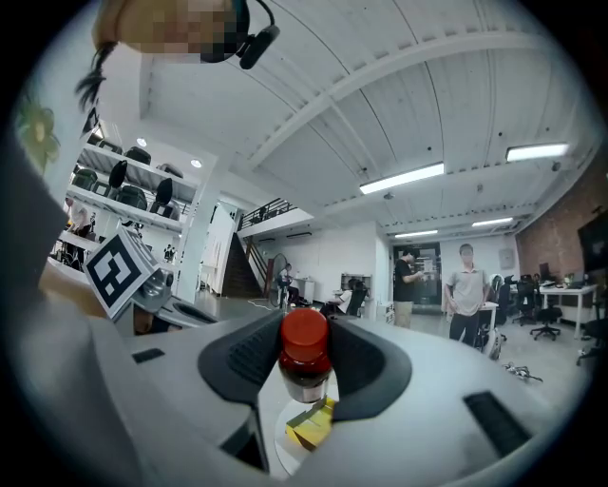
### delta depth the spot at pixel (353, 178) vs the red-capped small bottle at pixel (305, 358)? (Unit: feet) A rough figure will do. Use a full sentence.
The distance from the camera to the spot at pixel (353, 178) exceeds that to the red-capped small bottle at pixel (305, 358) by 8 ft.

